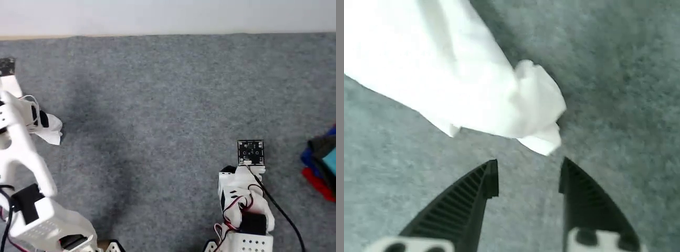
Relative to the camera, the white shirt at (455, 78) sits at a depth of 6.2 inches.
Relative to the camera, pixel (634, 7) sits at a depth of 7.4 inches.
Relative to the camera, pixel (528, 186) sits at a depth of 8.2 inches.
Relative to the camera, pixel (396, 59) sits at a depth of 6.4 inches.
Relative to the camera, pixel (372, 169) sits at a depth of 8.7 inches.
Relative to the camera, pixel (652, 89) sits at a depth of 7.6 inches.
